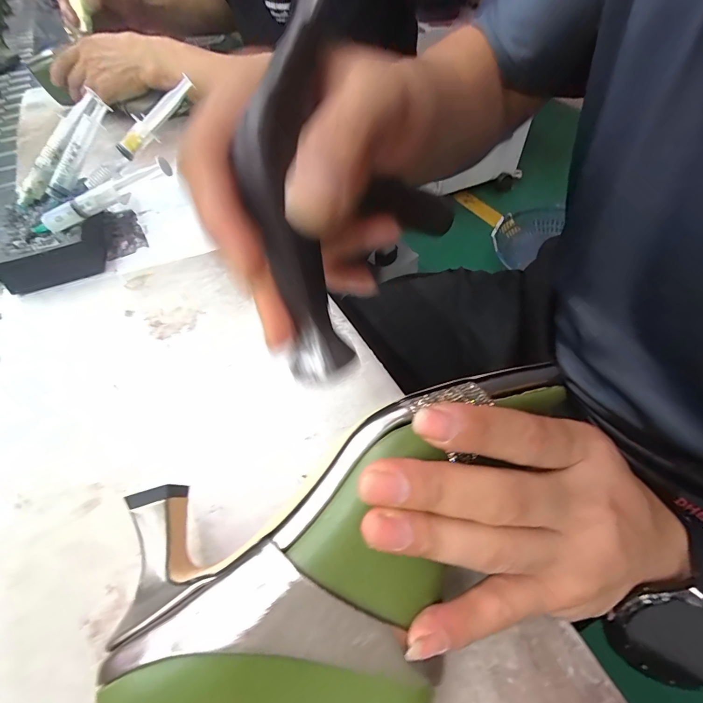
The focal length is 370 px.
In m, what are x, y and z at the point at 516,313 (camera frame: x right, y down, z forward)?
(0.188, -0.043, 0.416)

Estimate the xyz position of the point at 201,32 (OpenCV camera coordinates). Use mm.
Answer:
(-332, -706, 811)

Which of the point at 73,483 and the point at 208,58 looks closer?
the point at 73,483

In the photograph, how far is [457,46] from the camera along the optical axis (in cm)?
29.9

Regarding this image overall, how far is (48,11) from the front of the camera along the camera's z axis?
58.00 inches

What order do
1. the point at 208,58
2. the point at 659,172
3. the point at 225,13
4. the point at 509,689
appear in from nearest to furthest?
the point at 509,689, the point at 659,172, the point at 208,58, the point at 225,13

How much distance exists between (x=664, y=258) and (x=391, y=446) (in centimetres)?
19.8

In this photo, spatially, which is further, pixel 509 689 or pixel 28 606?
pixel 28 606

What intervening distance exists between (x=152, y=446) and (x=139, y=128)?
0.957 ft

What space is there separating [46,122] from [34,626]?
0.737 m

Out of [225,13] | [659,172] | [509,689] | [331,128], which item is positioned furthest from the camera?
[225,13]

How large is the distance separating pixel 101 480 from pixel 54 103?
737 mm

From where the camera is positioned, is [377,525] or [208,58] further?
[208,58]

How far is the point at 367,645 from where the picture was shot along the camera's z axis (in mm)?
133

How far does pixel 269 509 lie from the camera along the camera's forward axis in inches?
8.25

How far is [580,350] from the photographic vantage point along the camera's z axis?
0.293 meters

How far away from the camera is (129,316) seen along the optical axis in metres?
0.305

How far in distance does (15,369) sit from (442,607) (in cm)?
40.5

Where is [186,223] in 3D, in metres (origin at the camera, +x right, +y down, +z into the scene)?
(-0.197, -0.154, 0.439)

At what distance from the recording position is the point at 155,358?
0.281m

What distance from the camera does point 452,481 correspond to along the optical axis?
0.132m

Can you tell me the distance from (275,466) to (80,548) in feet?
0.356

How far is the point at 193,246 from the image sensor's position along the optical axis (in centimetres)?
46.8
